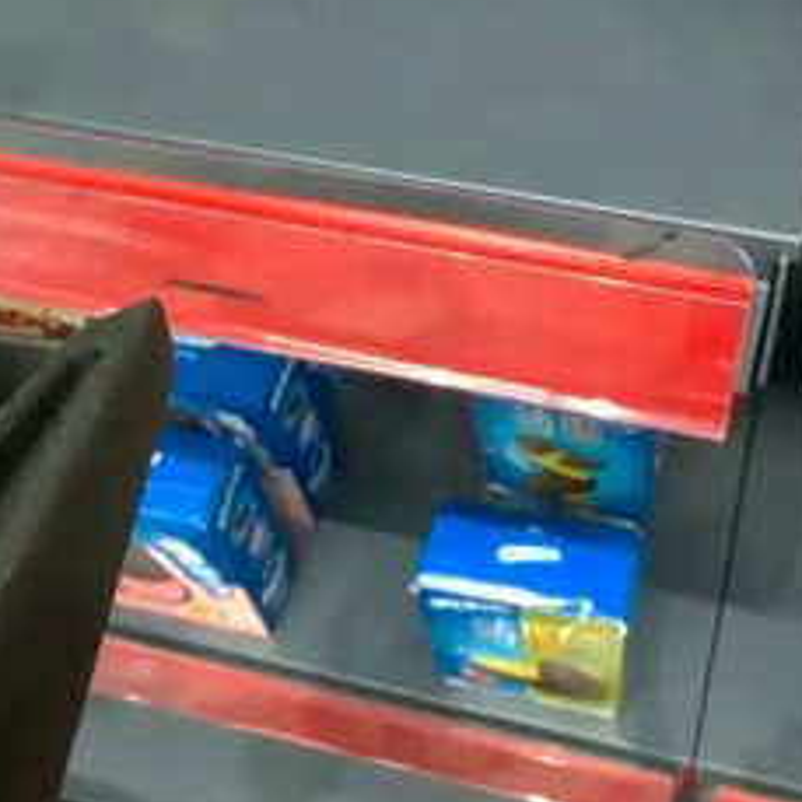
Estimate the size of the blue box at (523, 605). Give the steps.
True size: about 9.7 cm
Opposite edges: (413, 590), (628, 621)
Size in the image = sqrt((628 - 413)^2 + (621 - 590)^2) = 217 px
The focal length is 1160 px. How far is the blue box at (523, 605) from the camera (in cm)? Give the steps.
Depth = focal length * true size / size in the image = 1160 * 9.7 / 217 = 51.9 cm
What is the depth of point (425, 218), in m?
0.271
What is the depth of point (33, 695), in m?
0.089
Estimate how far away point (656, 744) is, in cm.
59.5
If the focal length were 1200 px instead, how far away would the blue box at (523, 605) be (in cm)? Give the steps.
Depth = focal length * true size / size in the image = 1200 * 9.7 / 217 = 53.6 cm
